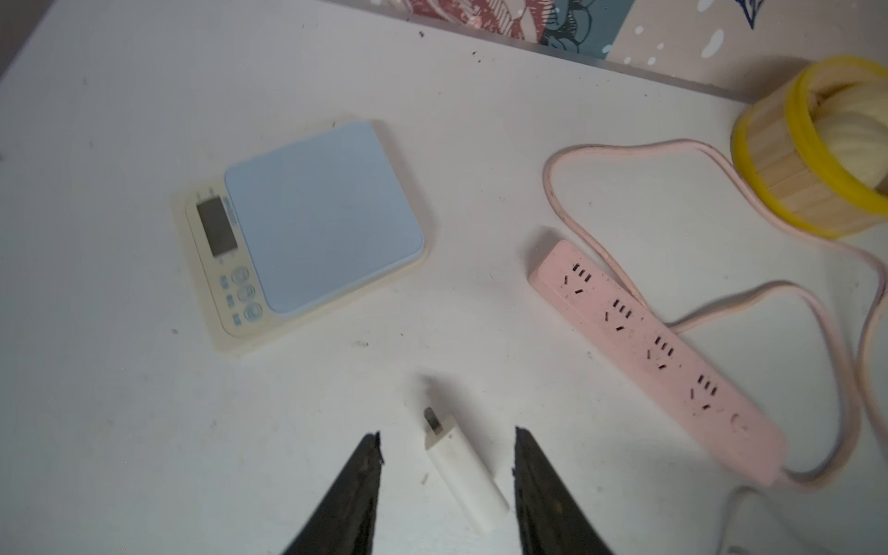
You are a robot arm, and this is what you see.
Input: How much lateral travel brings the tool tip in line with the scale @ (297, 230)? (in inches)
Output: Maybe 4.5in left.
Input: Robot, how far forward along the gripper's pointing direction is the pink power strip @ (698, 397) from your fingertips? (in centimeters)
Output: 11.4cm forward.
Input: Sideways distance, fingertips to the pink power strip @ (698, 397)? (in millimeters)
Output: It's 202mm right.
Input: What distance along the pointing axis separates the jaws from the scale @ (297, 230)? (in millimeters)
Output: Close to 170mm.
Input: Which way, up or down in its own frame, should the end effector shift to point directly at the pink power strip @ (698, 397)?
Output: Shift down.
